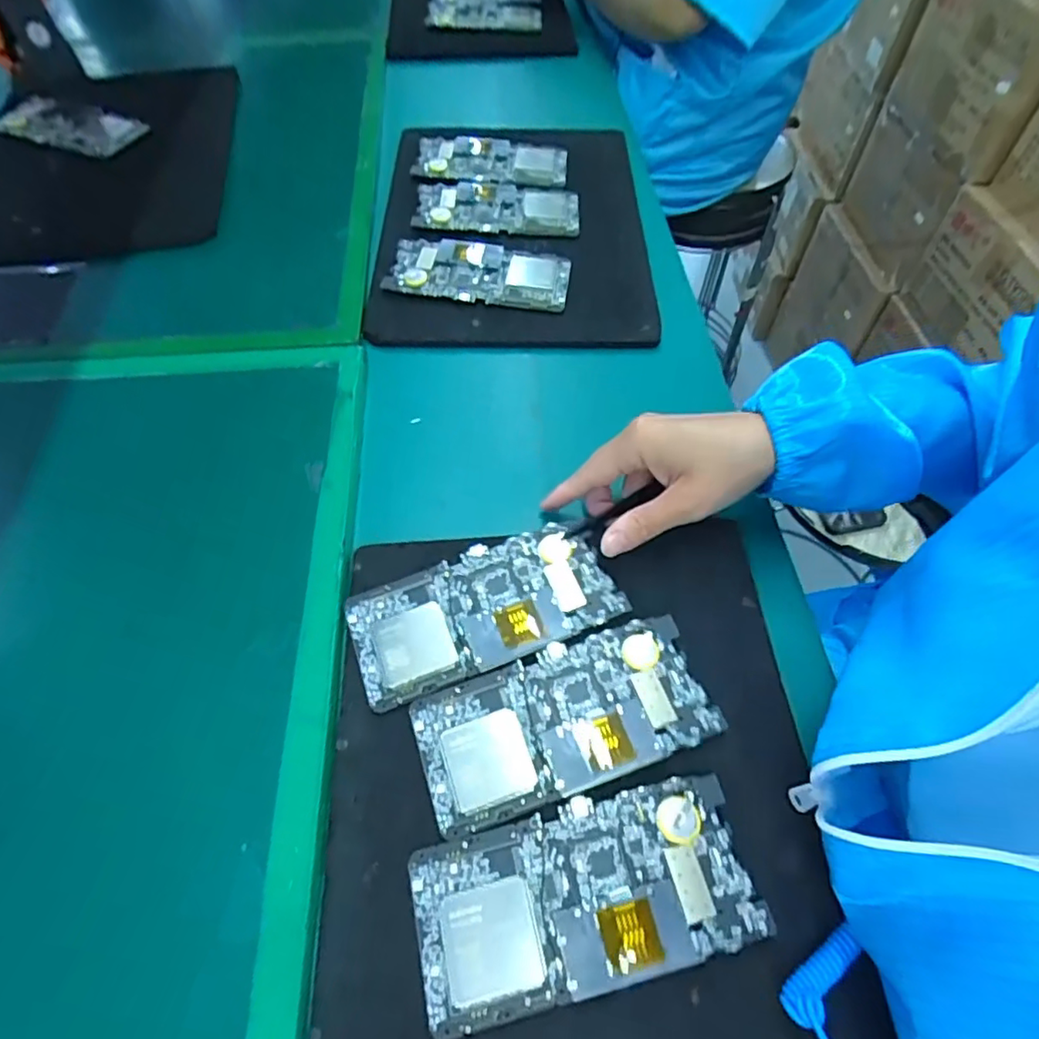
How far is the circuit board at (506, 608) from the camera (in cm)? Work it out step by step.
Edges: (356, 660), (598, 561)
Actual size: about 15.4 cm
Size in pixels = sqrt((598 - 356)^2 + (660 - 561)^2) = 261 px
Focal length: about 600 px
Depth = focal length * actual size / size in pixels = 600 * 15.4 / 261 = 35.4 cm
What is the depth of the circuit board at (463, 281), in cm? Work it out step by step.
Edges: (392, 264), (569, 285)
Actual size: about 15.4 cm
Size in pixels = sqrt((569 - 392)^2 + (285 - 264)^2) = 178 px
Depth = focal length * actual size / size in pixels = 600 * 15.4 / 178 = 51.9 cm
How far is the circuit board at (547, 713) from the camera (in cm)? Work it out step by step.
Edges: (425, 777), (689, 673)
Actual size: about 15.2 cm
Size in pixels = sqrt((689 - 425)^2 + (777 - 673)^2) = 284 px
Depth = focal length * actual size / size in pixels = 600 * 15.2 / 284 = 32.1 cm
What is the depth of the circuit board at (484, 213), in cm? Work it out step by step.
Edges: (415, 205), (579, 216)
Actual size: about 15.7 cm
Size in pixels = sqrt((579 - 415)^2 + (216 - 205)^2) = 164 px
Depth = focal length * actual size / size in pixels = 600 * 15.7 / 164 = 57.4 cm
